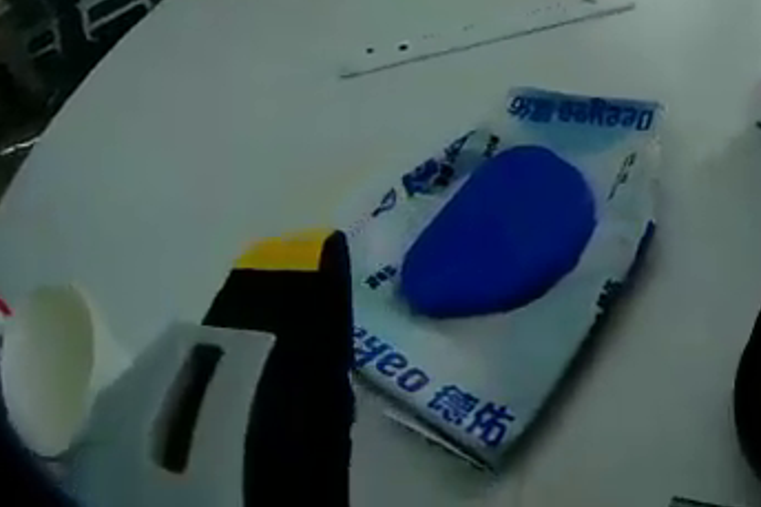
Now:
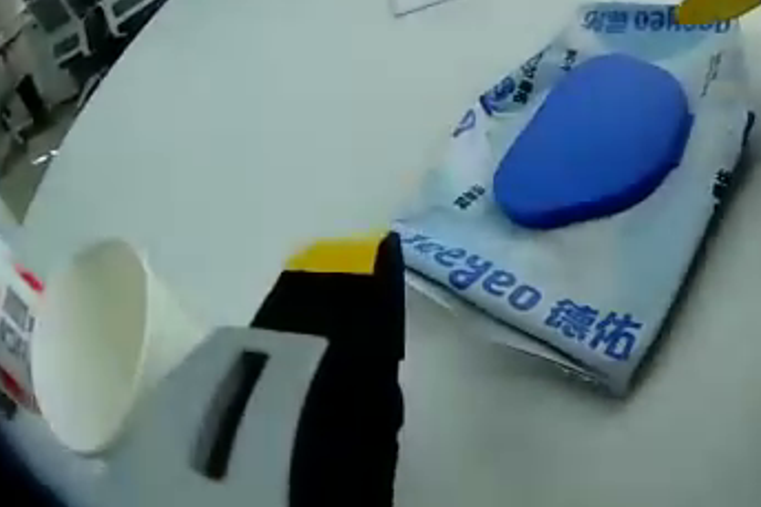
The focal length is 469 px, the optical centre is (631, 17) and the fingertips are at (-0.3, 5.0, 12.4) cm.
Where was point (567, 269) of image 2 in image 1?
[456, 358]
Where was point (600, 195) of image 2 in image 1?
[496, 291]
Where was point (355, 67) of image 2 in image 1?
[295, 129]
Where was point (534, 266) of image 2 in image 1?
[426, 351]
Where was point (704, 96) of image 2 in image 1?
[611, 199]
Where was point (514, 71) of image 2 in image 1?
[437, 154]
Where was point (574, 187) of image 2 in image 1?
[473, 279]
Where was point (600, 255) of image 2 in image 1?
[488, 348]
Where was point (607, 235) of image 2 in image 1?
[496, 330]
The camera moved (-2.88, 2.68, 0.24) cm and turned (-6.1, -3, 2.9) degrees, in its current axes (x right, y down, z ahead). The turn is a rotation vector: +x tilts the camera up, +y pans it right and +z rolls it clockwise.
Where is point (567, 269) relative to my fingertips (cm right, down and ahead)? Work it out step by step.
Match in image 1: (456, 358)
Lens distortion: too large to triangulate
Estimated depth: about 14.1 cm
Right of the camera: about -2.2 cm
Down from the camera: about 8.5 cm
Offset = (right, down, depth) - fingertips = (-2.2, 8.5, 14.1) - (-0.3, 5.0, 12.4) = (-1.9, 3.5, 1.7) cm
Would closing now pinch that exact spot? no
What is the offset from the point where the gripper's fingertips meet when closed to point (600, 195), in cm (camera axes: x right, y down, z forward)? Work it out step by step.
Match in image 1: (496, 291)
Lens distortion: too large to triangulate
Estimated depth: about 16.6 cm
Right of the camera: about -1.2 cm
Down from the camera: about 6.7 cm
Offset = (right, down, depth) - fingertips = (-1.2, 6.7, 16.6) - (-0.3, 5.0, 12.4) = (-0.9, 1.7, 4.2) cm
Would closing now pinch that exact spot? no
